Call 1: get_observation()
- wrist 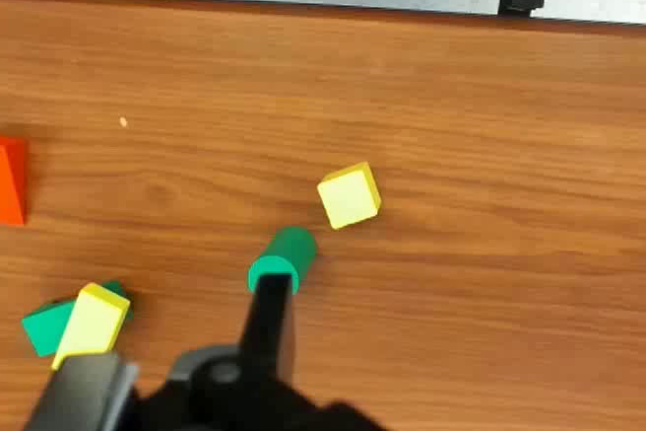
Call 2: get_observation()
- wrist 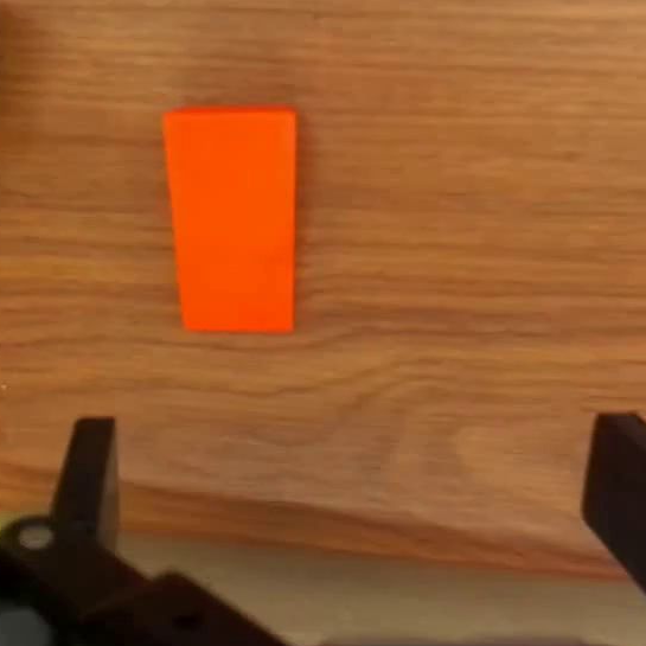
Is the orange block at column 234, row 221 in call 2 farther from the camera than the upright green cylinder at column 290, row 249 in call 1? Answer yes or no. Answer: No.
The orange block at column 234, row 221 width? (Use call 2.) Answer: ~0.031 m.
